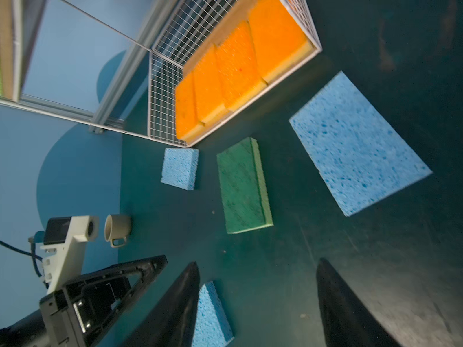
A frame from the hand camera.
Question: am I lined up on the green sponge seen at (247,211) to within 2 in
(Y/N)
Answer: N

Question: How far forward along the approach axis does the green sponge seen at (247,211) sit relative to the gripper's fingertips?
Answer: 5.7 in

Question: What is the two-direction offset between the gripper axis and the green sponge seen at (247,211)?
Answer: left: 0.3 in, down: 3.2 in

